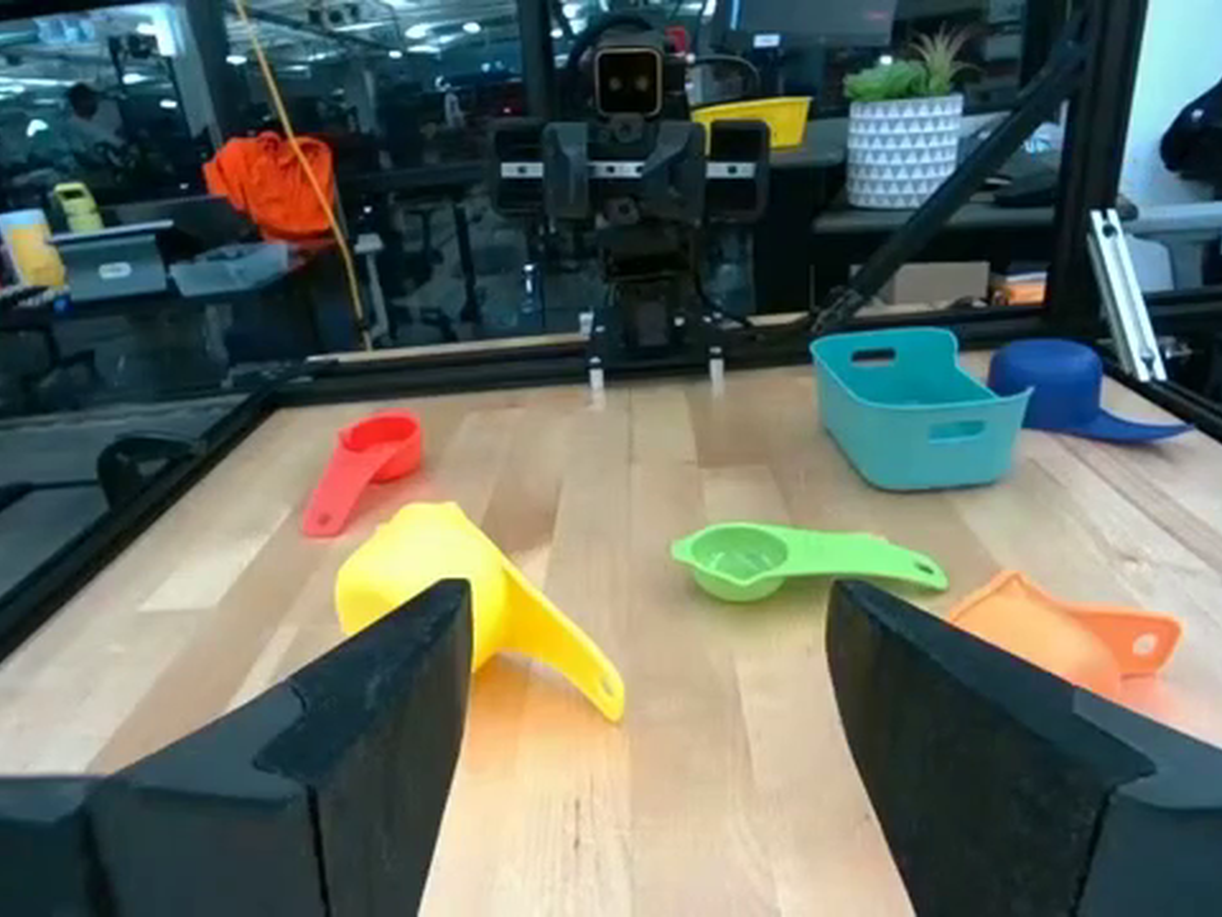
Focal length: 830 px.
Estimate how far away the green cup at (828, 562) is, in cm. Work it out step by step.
Physical size ≈ 13.2 cm
Endpoints: (675, 562), (935, 562)
Size in the image = 935 − 675 = 260 px
Depth = focal length × physical size / size in the image = 830 × 13.2 / 260 = 42.1 cm
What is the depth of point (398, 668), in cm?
7.7
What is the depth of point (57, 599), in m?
0.48
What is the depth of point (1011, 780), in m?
0.07
